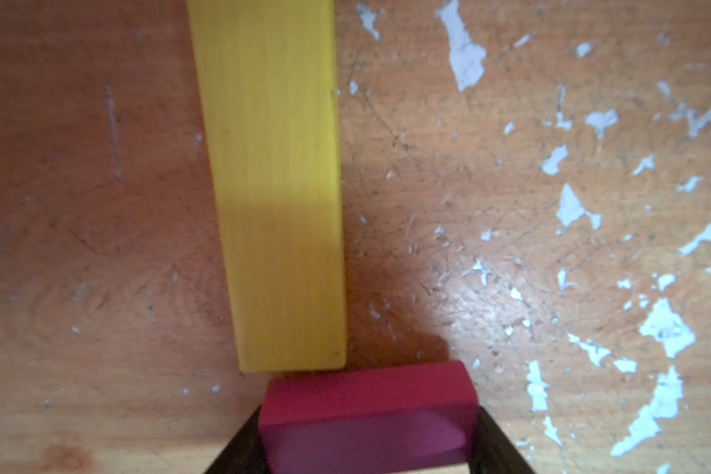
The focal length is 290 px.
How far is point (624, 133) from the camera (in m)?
0.08
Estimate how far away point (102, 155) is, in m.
0.08
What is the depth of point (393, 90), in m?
0.08
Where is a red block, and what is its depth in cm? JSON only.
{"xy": [345, 425], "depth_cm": 7.9}
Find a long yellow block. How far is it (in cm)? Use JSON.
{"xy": [263, 44], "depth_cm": 6.2}
